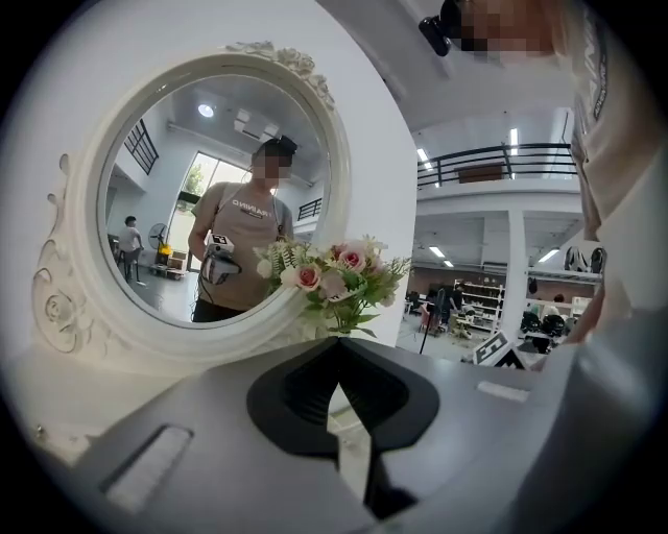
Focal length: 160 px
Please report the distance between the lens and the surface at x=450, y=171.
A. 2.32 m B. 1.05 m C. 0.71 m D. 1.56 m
A. 2.32 m
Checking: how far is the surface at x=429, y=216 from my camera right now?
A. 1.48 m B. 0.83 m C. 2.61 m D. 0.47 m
C. 2.61 m
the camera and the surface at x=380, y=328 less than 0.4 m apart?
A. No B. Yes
A. No
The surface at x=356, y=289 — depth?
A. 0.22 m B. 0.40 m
A. 0.22 m
